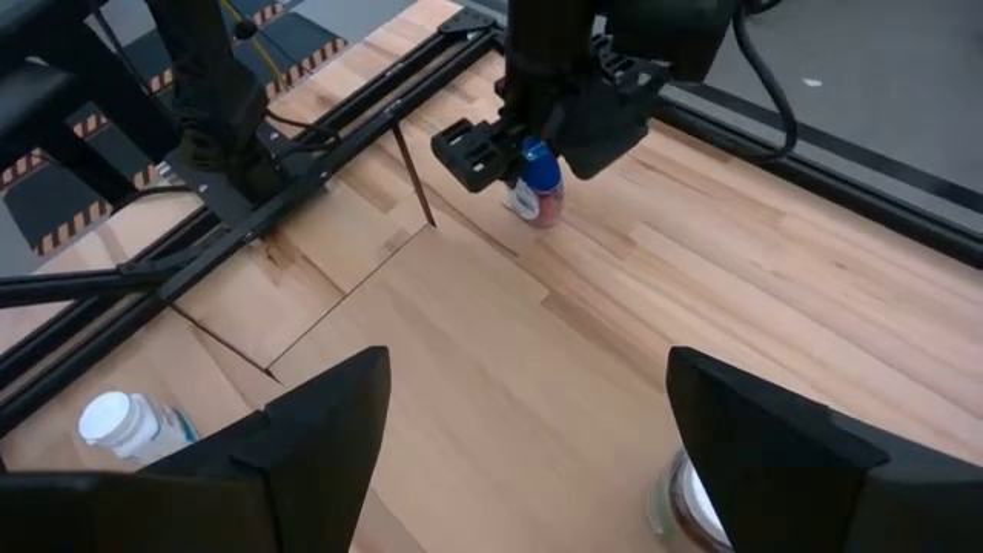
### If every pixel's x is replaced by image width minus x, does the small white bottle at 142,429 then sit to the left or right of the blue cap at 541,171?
Right

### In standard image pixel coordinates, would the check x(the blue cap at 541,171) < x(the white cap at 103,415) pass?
No

